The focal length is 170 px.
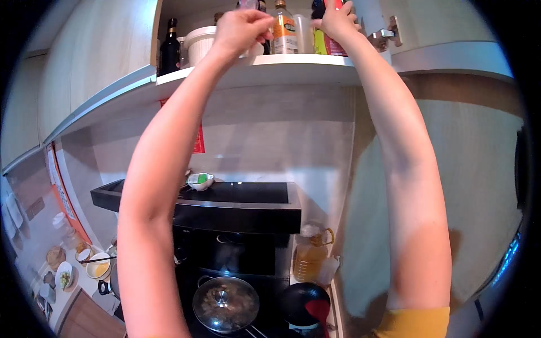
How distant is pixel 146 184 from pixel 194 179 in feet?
1.47

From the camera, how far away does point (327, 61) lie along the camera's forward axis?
21.5 cm

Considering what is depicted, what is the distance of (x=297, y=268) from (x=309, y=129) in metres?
0.59

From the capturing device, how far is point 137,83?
222 mm

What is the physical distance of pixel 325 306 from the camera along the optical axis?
492mm

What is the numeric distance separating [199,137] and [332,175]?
1.649 feet

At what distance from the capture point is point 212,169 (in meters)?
0.64

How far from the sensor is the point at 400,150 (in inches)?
5.34

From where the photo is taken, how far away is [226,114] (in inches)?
21.76

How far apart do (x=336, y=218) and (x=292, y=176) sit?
27.2 cm

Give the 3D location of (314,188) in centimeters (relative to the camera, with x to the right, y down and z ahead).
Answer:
(18.5, 6.7, 62.3)

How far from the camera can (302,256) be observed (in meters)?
0.65

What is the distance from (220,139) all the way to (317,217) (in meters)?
0.48

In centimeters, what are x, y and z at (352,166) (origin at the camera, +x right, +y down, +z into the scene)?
(30.9, -1.2, 55.3)

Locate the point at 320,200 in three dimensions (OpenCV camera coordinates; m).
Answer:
(0.217, 0.119, 0.637)

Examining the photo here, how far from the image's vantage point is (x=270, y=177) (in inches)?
24.63

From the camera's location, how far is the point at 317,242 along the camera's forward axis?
22.96 inches
